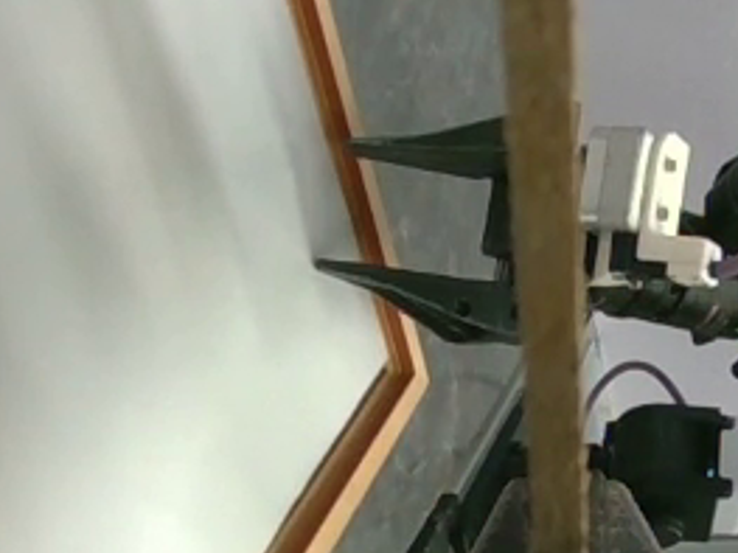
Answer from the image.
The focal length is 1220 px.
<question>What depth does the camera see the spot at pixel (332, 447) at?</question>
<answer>~59.0 cm</answer>
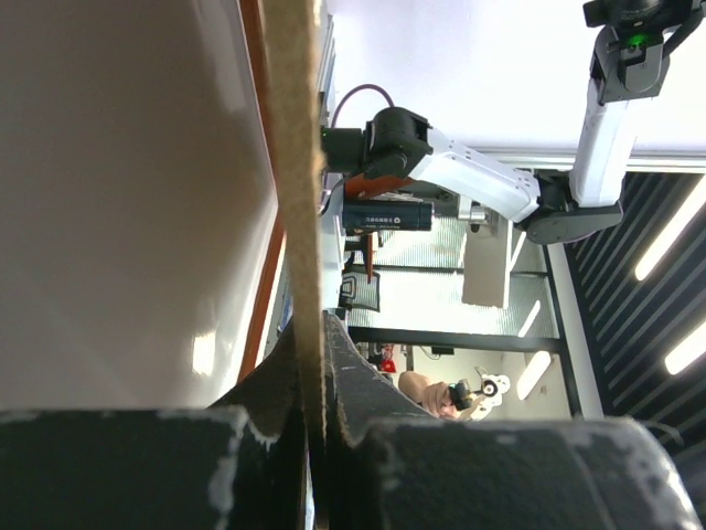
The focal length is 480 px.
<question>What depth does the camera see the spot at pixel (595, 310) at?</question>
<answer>~431.2 cm</answer>
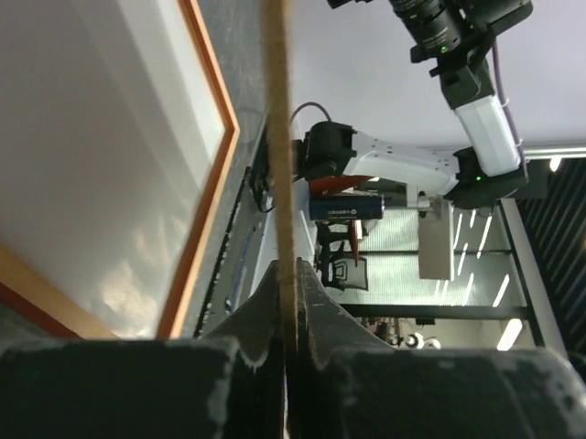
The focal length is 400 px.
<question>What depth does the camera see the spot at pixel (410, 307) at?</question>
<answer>~422.4 cm</answer>
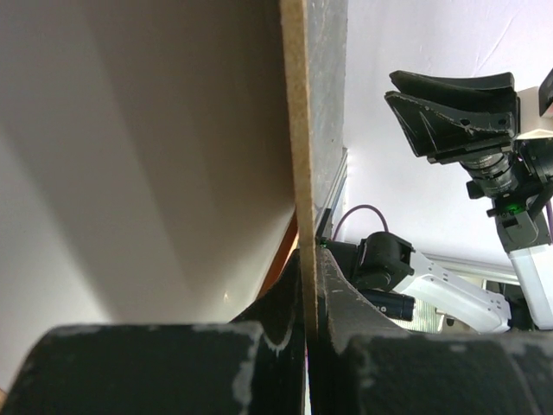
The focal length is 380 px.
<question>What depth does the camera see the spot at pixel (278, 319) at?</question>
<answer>~8.0 cm</answer>
